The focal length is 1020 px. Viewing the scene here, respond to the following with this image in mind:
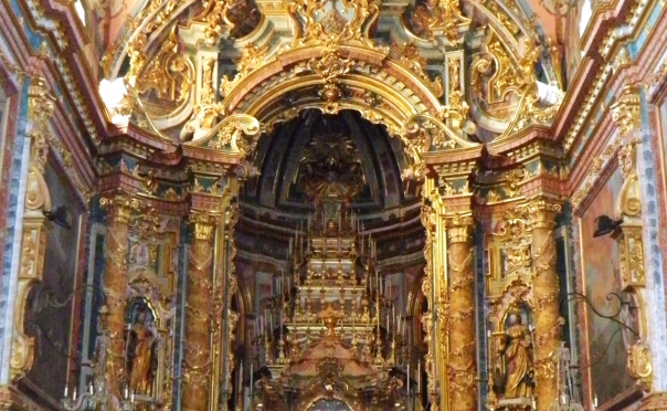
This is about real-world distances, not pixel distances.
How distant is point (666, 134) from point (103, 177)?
9.10 m

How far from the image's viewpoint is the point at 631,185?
1259 centimetres

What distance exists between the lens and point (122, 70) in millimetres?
17644

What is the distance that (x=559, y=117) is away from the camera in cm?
1629

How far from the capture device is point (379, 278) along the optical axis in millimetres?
20037

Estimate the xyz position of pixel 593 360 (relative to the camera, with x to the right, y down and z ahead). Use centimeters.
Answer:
(387, 231, 1517)

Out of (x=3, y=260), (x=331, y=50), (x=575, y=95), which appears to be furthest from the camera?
(x=331, y=50)

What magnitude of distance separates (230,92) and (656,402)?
9.64 m

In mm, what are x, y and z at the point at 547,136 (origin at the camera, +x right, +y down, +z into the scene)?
(3497, -1129, 16751)

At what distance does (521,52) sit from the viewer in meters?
17.8

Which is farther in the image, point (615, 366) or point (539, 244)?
point (539, 244)

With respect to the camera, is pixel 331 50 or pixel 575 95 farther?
pixel 331 50

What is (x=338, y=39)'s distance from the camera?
1832 centimetres

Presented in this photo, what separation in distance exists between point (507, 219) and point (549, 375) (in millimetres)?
2959

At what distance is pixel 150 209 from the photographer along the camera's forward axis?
1726cm

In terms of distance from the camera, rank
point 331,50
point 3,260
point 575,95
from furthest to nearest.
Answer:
1. point 331,50
2. point 575,95
3. point 3,260

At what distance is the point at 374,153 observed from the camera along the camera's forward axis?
20951mm

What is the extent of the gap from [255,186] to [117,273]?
4891mm

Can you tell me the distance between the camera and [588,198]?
51.1 feet

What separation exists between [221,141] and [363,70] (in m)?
2.92

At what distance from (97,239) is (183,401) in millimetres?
2991

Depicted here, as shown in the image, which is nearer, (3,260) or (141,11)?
(3,260)

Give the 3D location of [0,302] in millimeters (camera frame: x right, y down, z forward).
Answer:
(-3911, 1135, 11974)
